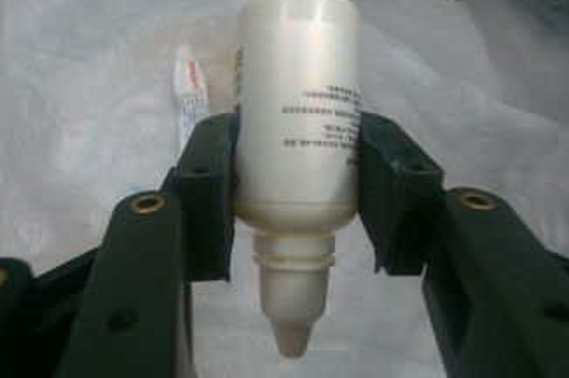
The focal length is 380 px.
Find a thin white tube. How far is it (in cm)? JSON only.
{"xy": [191, 91], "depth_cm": 24.8}
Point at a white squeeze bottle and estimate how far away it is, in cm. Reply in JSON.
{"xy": [299, 107], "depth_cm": 8.8}
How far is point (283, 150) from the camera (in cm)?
9.0
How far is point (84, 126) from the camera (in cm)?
22.8
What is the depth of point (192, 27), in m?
0.28
